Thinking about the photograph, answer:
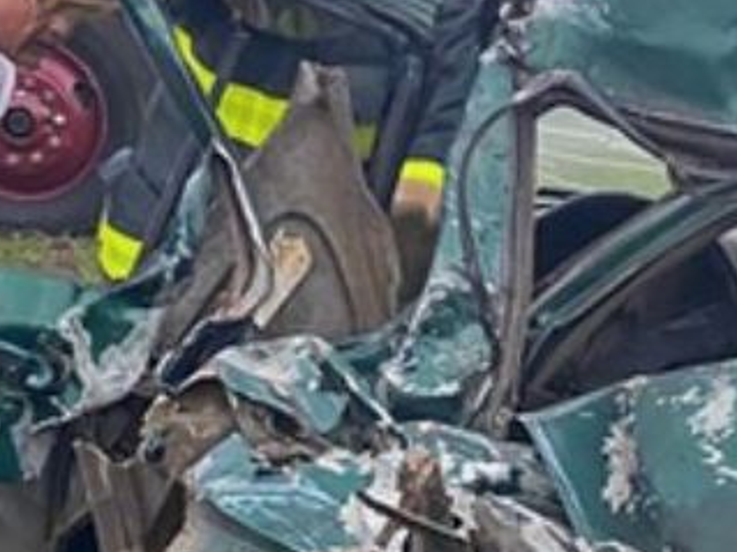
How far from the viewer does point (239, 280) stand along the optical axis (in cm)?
299

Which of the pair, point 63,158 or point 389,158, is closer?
point 389,158

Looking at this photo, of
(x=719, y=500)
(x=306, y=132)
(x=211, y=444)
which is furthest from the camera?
(x=306, y=132)

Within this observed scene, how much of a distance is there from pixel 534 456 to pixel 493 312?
0.35m

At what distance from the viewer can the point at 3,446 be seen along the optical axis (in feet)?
10.0

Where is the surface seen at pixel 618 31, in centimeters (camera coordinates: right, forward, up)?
(28, 269, 27)

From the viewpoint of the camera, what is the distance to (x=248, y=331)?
290 cm

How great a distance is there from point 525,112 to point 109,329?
708mm

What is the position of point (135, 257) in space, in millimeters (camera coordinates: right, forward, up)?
(-353, 3582, 28)

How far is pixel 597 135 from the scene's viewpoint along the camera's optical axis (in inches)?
120

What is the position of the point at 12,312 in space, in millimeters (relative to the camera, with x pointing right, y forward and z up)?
(-491, 3249, -51)

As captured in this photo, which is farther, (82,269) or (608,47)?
(82,269)

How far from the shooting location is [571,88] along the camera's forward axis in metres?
2.69

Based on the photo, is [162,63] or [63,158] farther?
[63,158]

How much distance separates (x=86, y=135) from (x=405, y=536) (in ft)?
20.7

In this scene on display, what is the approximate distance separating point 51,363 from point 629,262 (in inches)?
31.9

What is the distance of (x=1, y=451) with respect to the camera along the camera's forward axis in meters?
3.05

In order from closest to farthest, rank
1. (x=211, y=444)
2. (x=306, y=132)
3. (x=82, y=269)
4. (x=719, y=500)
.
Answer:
(x=719, y=500)
(x=211, y=444)
(x=306, y=132)
(x=82, y=269)

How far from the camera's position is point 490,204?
8.89 feet

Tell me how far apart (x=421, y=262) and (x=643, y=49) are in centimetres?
54

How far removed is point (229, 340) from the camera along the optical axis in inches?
114

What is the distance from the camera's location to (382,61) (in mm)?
3296

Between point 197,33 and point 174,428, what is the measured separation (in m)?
0.83
